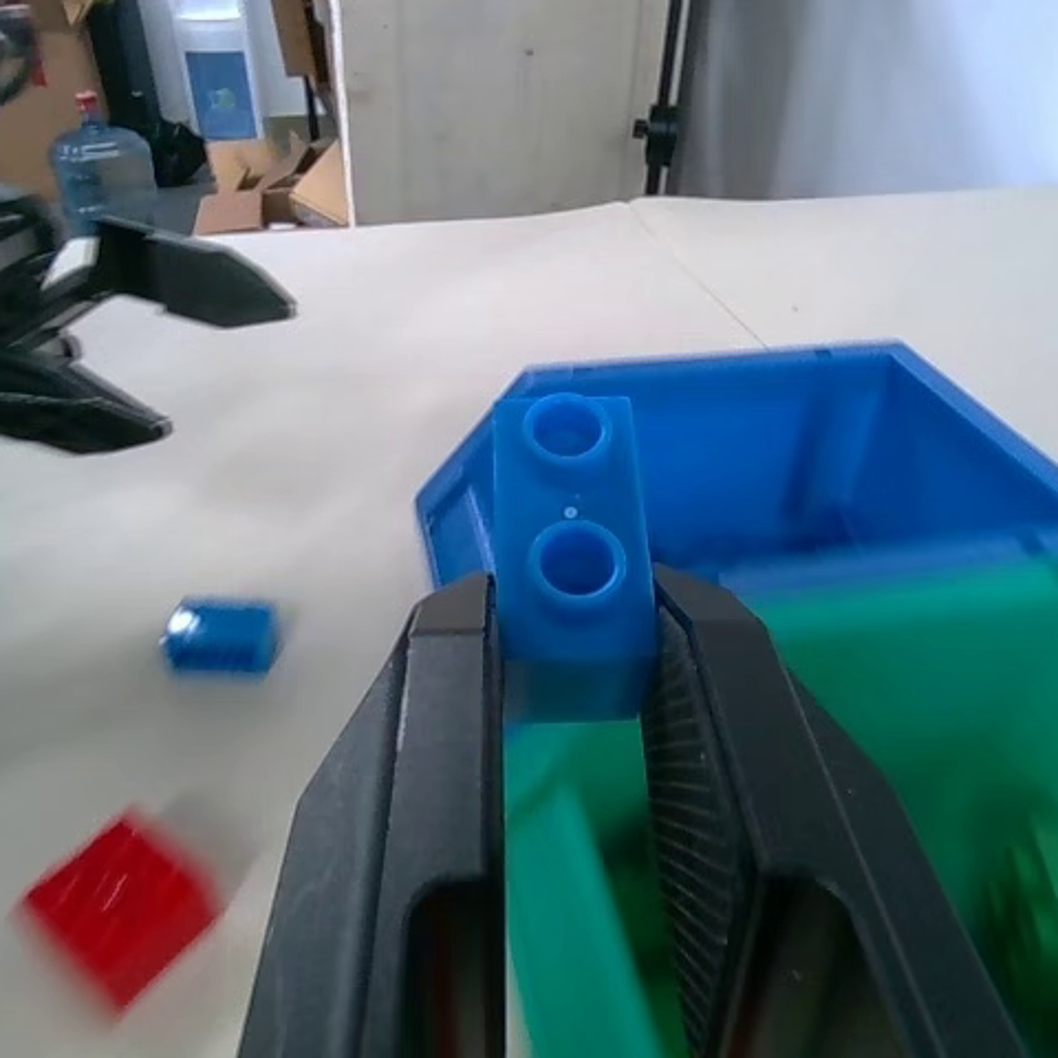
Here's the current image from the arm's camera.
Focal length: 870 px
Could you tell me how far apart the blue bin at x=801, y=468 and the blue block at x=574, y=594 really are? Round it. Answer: 25 cm
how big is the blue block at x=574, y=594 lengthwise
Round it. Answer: 4 cm
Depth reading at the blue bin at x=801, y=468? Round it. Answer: 32 cm
